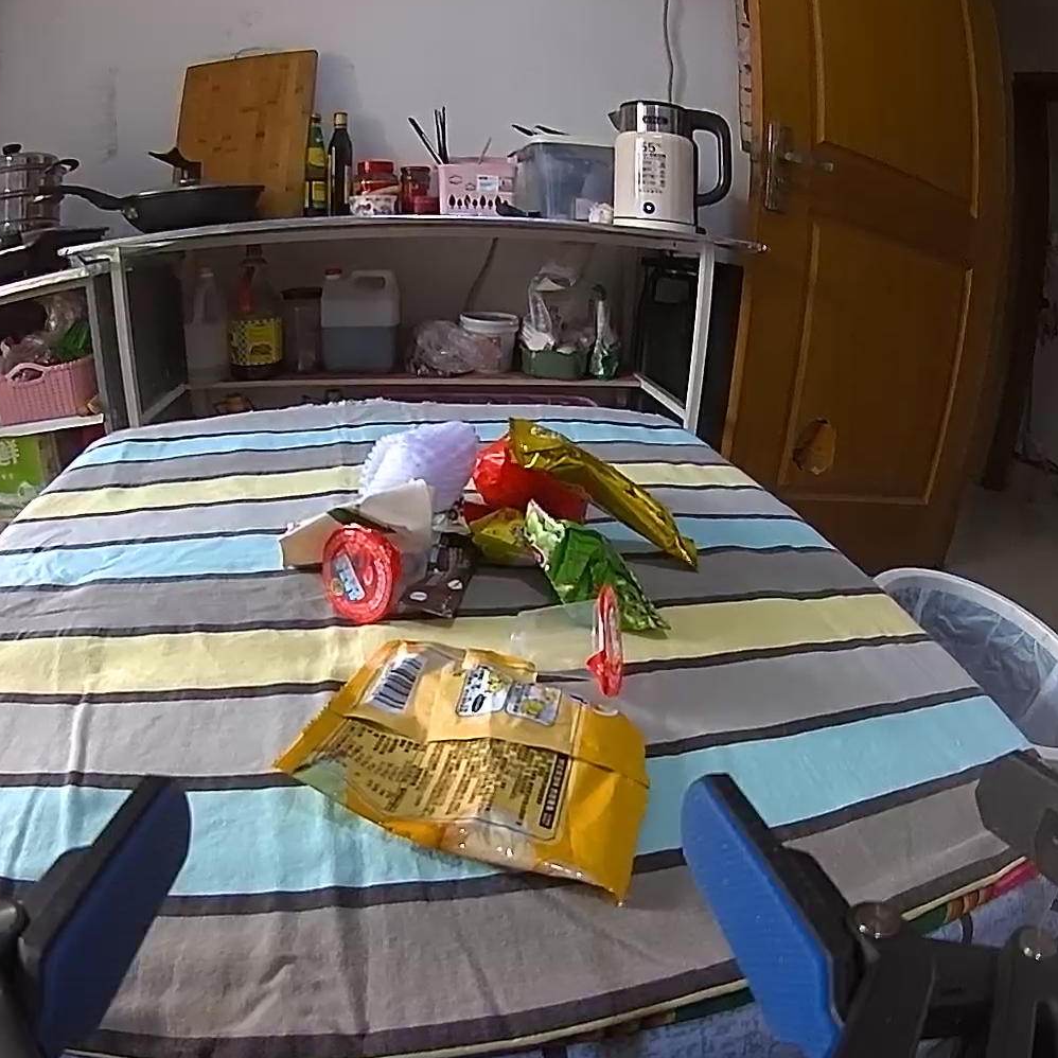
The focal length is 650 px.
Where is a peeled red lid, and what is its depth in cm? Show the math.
Pixel: (609, 651)
Opposite edges: (605, 584), (605, 699)
Size in the image = 699 − 584 = 115 px
Actual size ≈ 4.6 cm
Distance = focal length × actual size ÷ size in the image = 650 × 4.6 ÷ 115 = 26.0 cm
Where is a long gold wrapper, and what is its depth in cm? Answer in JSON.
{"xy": [606, 487], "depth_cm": 34.0}
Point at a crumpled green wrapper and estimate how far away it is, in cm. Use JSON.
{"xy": [596, 566], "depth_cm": 30.9}
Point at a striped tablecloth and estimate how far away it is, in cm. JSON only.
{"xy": [39, 720], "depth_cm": 24.3}
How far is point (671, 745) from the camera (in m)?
0.241
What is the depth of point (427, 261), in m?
1.328
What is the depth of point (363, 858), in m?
0.195
